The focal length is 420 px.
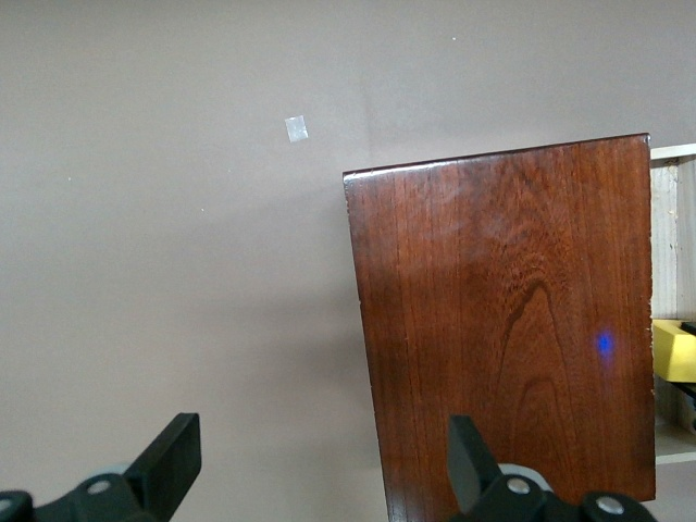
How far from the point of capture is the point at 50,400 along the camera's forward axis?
0.617 m

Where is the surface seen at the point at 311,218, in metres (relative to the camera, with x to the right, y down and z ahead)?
(-0.053, -0.064, 0.568)

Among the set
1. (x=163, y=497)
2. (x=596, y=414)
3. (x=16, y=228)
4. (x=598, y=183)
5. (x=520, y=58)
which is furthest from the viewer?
(x=16, y=228)

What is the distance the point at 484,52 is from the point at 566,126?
0.466 ft

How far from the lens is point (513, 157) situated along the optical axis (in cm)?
35.1

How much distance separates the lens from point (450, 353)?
37.8 centimetres

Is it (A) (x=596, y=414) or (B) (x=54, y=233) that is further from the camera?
(B) (x=54, y=233)

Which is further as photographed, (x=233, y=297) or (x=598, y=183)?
(x=233, y=297)

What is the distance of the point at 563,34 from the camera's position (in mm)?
525

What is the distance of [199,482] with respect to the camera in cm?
63.5

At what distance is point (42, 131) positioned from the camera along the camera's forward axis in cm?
55.4

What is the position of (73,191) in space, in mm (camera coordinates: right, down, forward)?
(-377, -100, 567)

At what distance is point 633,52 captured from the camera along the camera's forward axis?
0.526 meters

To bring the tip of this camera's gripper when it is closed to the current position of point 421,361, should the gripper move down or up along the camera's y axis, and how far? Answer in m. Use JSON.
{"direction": "down", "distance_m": 0.024}

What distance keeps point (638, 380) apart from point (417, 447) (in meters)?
0.211

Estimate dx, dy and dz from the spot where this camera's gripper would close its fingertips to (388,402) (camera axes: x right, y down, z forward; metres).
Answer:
(0.045, 0.063, 0.222)

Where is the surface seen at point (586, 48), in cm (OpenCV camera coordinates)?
(29.7, -27.4, 52.7)

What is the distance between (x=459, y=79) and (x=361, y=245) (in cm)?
30.9

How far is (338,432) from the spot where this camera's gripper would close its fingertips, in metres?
0.489

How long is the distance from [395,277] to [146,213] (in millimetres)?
385

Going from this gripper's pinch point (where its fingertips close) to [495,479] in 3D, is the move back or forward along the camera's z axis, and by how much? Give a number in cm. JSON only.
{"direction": "back", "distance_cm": 5.4}

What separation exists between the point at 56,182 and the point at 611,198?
2.156 feet

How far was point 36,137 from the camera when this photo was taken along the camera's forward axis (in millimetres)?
555

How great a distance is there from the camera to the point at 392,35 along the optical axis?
52.9 cm

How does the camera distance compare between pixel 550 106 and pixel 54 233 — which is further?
pixel 54 233

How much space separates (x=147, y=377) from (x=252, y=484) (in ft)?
0.739

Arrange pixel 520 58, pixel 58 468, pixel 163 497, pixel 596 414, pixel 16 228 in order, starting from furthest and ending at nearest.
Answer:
1. pixel 58 468
2. pixel 16 228
3. pixel 520 58
4. pixel 596 414
5. pixel 163 497
